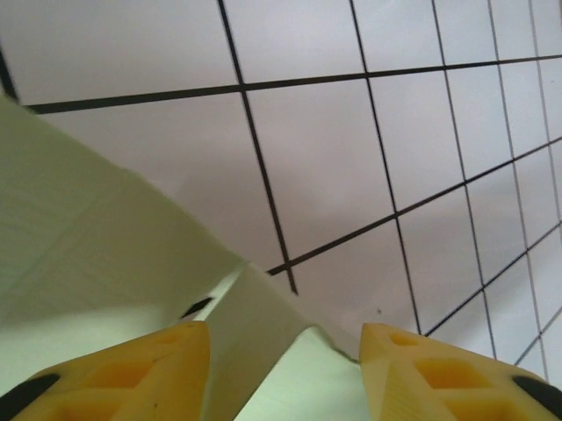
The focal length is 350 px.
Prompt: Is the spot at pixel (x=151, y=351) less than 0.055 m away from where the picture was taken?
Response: no

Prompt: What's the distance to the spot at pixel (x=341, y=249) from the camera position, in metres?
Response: around 0.221 m

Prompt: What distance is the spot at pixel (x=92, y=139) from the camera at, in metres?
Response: around 0.144 m

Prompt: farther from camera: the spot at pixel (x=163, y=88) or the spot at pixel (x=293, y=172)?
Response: the spot at pixel (x=293, y=172)

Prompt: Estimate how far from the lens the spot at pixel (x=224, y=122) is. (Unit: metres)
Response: around 0.178 m

